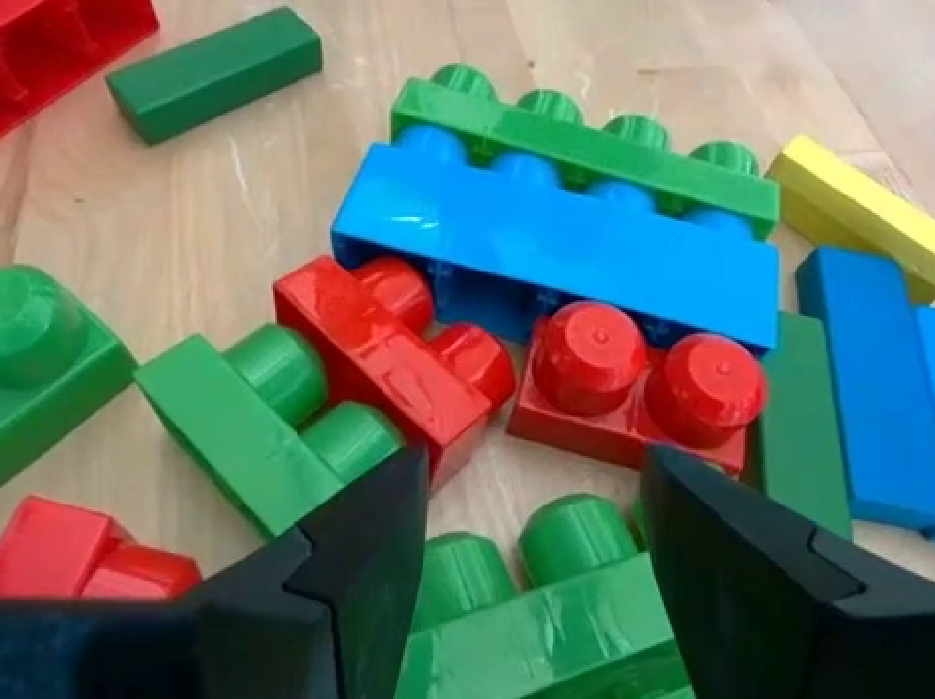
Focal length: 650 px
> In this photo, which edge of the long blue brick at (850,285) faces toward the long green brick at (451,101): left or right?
left
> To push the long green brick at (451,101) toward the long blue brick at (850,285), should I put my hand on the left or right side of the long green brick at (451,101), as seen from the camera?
left
